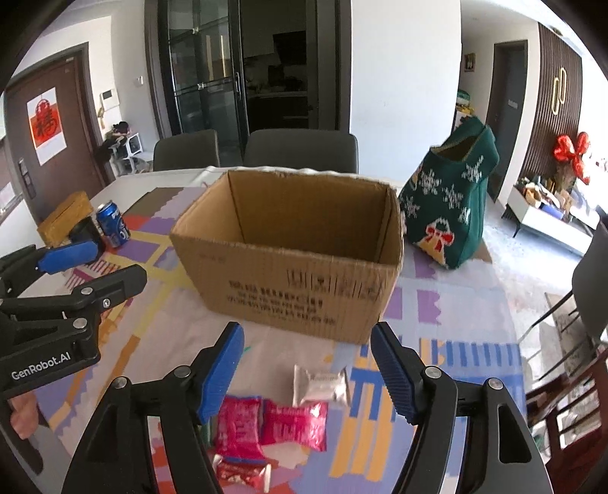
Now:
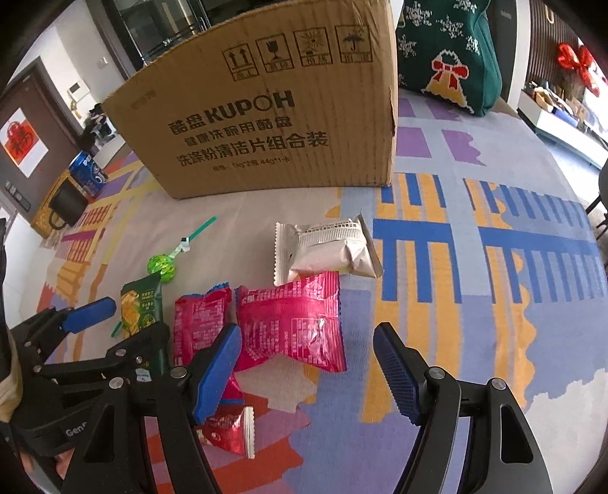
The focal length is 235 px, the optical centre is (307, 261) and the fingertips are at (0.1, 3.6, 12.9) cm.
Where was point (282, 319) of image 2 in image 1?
[294, 423]
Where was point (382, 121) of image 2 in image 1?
[371, 322]
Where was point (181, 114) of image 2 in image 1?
[242, 281]
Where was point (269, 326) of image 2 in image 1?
[287, 425]
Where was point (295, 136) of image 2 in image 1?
[316, 317]
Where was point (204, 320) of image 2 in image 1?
[244, 415]
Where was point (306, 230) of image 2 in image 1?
[313, 378]
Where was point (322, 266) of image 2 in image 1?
[320, 399]
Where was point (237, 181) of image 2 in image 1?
[266, 320]
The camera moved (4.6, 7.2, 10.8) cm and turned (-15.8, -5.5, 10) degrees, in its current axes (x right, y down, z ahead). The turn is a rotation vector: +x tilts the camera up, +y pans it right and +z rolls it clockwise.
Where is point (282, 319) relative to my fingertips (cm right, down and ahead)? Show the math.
In image 1: (294, 423)
Lens distortion: too large to triangulate
Estimated depth ≈ 11.7 cm
Right of the camera = (x - centre x) · depth / focal length = (282 - 307) · 11.7 / 235 = -1.2 cm
Down from the camera = (y - centre y) · depth / focal length = (319 - 261) · 11.7 / 235 = 2.9 cm
From the fingertips = (right, down, depth) - fingertips = (-1.2, 2.9, 11.7) - (0.1, 3.6, 12.9) = (-1.3, -0.7, -1.2) cm
Between the fingers? yes
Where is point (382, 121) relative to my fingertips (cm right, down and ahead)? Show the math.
In image 1: (371, 322)
Lens distortion: too large to triangulate
Estimated depth ≈ 12.1 cm
Right of the camera ≈ 4.6 cm
Down from the camera ≈ -8.7 cm
From the fingertips = (right, down, depth) - fingertips = (4.6, -8.7, 12.1) - (0.1, 3.6, 12.9) = (4.5, -12.3, -0.8) cm
Between the fingers? no
